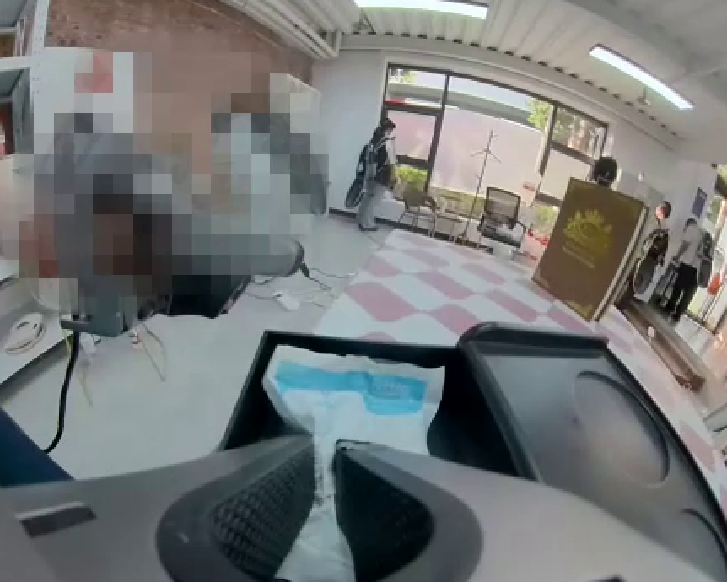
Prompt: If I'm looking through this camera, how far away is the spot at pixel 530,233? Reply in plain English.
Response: The camera is 3.69 m from the spot at pixel 530,233.

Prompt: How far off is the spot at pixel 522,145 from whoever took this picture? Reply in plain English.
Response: 3.31 m, roughly.

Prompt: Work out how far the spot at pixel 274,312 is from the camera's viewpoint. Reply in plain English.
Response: About 1.70 m from the camera.

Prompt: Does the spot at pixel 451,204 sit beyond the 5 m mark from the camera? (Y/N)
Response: N

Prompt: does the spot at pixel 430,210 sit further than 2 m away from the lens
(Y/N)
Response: Y

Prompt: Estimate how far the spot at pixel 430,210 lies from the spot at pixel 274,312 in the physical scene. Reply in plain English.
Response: I'd say 3.05 m.

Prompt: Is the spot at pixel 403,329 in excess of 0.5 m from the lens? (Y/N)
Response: N

